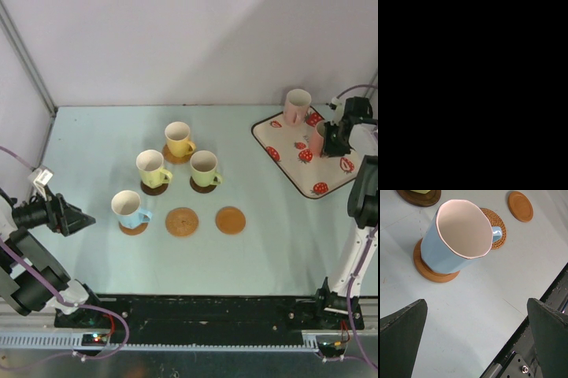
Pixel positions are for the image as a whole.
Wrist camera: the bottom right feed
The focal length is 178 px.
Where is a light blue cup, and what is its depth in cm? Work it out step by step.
Location: (460, 236)
Edges: (428, 266), (481, 211)
Apparent size = sqrt((481 - 428)**2 + (266 - 211)**2) = 76 px
Real size ~ 11.6 cm
Depth = focal length * real size / apparent size = 178 * 11.6 / 76 = 27.2 cm
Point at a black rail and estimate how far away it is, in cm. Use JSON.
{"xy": [566, 281], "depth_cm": 51.7}
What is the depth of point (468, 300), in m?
0.339
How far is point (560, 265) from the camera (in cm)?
52.9
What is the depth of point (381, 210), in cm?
29.1
